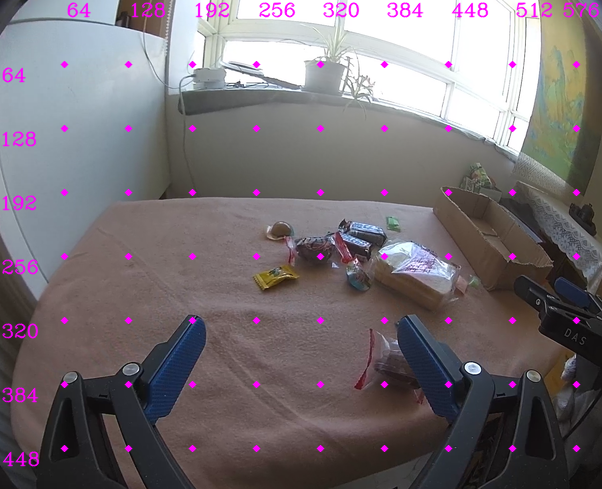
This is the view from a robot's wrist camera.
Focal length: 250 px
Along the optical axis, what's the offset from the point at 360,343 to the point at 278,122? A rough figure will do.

~48 centimeters.

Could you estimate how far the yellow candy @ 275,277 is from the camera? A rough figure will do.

~29 centimeters.

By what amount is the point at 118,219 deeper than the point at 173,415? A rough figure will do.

~21 centimeters.

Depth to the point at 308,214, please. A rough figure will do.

~42 centimeters.

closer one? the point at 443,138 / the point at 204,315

The point at 204,315.

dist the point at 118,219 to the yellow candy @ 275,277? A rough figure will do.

~32 centimeters.

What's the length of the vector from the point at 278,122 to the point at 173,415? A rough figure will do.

~77 centimeters.

